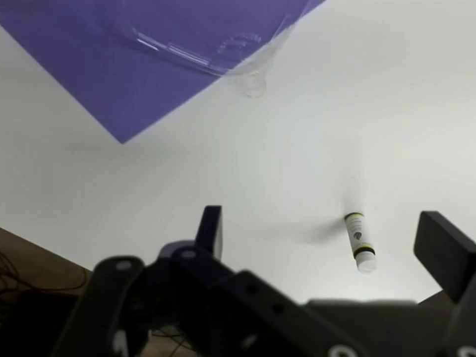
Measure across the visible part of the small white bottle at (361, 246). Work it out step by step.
Real size ≈ 7.6 cm
Opposite edges: (351, 212), (370, 273)
Size in the image = √((370 - 351)² + (273 - 212)²) = 64 px
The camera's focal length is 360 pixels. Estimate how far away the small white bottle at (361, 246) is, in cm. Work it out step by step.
Depth = focal length · real size / size in the image = 360 · 7.6 / 64 = 42.8 cm
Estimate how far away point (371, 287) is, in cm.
52.5
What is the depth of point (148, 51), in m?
0.345
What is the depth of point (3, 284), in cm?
173.6
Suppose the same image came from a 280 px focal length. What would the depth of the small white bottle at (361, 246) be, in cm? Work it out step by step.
Depth = focal length · real size / size in the image = 280 · 7.6 / 64 = 33.2 cm
